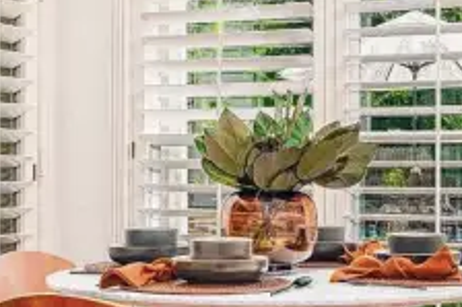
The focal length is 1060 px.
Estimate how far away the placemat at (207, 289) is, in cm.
215.4
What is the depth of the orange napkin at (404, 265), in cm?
233.6
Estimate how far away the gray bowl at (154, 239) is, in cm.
263.3
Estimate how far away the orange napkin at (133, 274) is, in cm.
221.3
